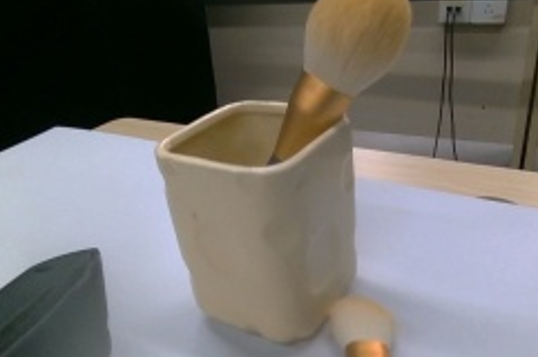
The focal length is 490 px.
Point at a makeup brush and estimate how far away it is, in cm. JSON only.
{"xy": [362, 320], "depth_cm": 25.2}
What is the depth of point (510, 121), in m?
1.403
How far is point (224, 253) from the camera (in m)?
0.241
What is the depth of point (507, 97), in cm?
136.9
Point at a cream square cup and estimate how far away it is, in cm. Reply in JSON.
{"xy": [264, 217], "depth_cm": 21.7}
